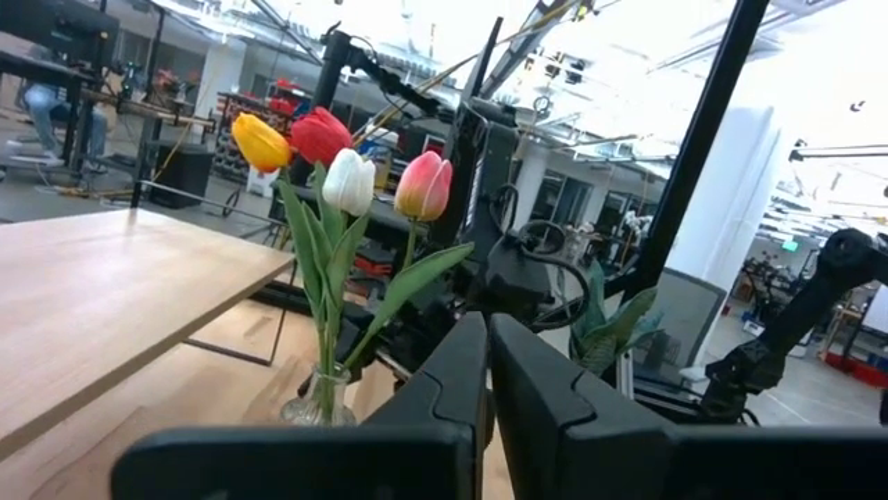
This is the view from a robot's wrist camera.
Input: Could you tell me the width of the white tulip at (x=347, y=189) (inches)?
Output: about 1.5 in
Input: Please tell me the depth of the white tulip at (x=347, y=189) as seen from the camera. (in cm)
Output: about 33.7 cm
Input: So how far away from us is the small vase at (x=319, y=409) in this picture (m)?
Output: about 0.357 m
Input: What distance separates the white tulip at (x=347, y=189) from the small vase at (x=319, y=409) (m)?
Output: about 0.175 m
